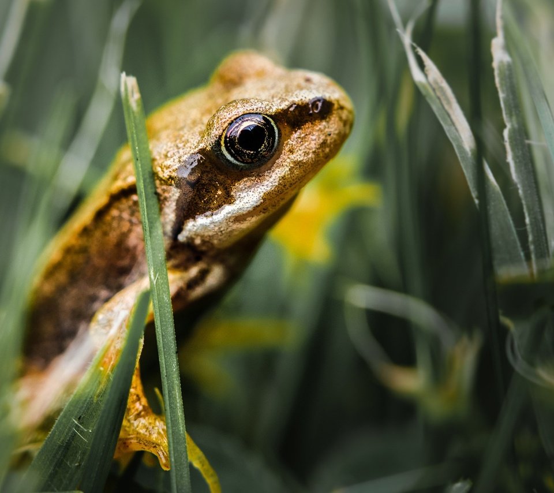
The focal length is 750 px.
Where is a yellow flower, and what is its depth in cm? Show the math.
Location: (323, 210)
Endpoints: (287, 252), (356, 167)
Span in pixels = √((356 − 287)² + (252 − 167)²) = 109 px
Physical span ≈ 1.2 cm
Distance = focal length × physical span / span in pixels = 750 × 1.2 / 109 = 8.3 cm
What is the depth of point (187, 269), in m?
0.065
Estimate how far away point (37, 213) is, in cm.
7.0
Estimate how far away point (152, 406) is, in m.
0.057
